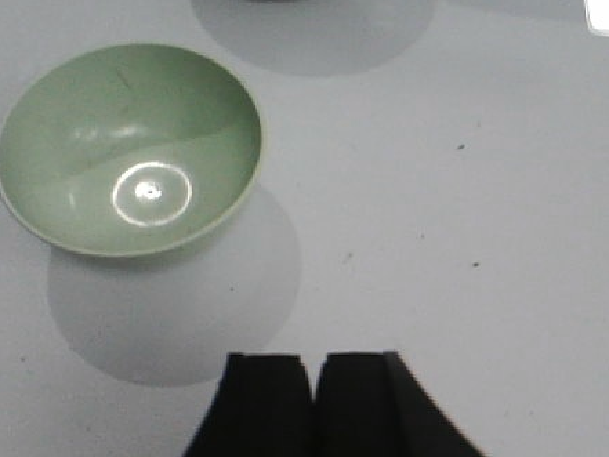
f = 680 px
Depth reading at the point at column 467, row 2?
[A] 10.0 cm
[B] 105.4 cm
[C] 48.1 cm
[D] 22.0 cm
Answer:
C
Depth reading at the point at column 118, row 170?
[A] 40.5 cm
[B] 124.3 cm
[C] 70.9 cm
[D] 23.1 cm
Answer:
A
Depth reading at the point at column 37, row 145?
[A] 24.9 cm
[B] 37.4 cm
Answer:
B
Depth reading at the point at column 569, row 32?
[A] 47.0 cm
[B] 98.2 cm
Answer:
A
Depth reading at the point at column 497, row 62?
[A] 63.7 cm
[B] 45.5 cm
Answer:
B
